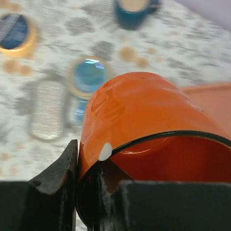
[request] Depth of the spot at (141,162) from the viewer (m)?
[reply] I'd estimate 0.169 m.
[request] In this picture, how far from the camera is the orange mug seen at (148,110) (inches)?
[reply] Around 4.2 in.
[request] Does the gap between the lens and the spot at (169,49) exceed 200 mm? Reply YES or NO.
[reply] YES
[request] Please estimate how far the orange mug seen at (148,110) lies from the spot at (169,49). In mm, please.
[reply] Roughly 449 mm in a straight line.
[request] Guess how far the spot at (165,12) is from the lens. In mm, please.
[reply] About 528 mm.
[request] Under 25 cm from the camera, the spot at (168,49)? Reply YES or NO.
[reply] NO
